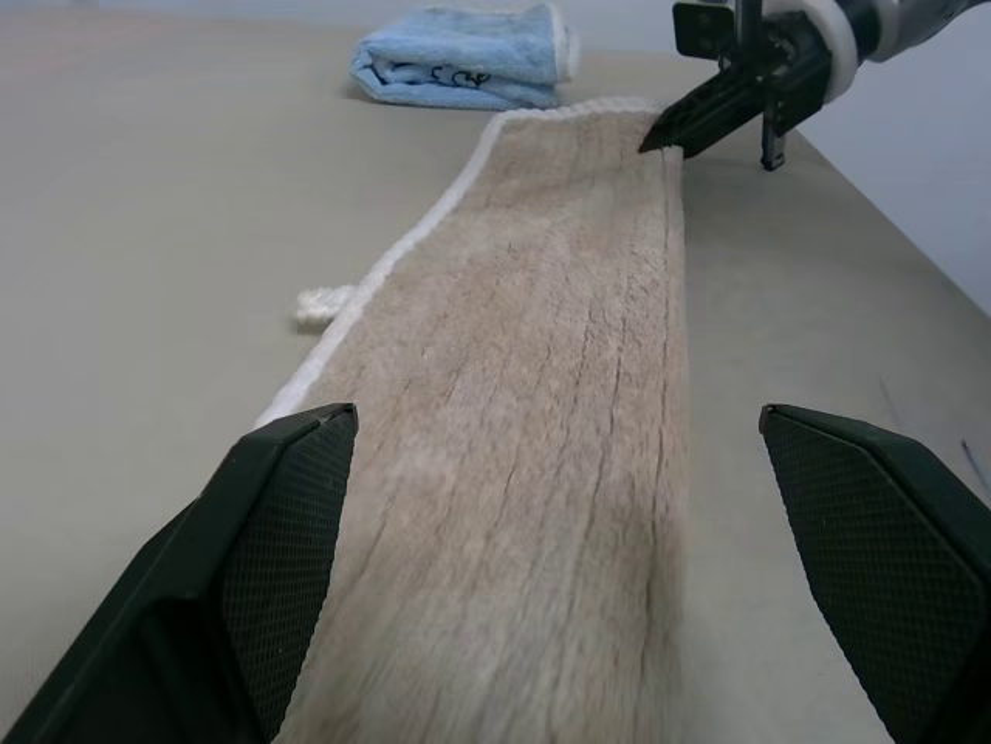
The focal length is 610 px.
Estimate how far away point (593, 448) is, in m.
0.155
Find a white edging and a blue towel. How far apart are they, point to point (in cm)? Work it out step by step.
White edging: pixel (290, 396), depth ≈ 17.3 cm
Blue towel: pixel (445, 58), depth ≈ 43.0 cm
Difference across the image ≈ 23.5 cm
Depth difference = 43.0 - 17.3 = 25.7 cm
Distance = sqrt(difference across the image^2 + depth difference^2) = sqrt(23.5^2 + 25.7^2) = 34.8 cm
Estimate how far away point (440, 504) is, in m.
0.137
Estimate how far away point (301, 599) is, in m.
0.075
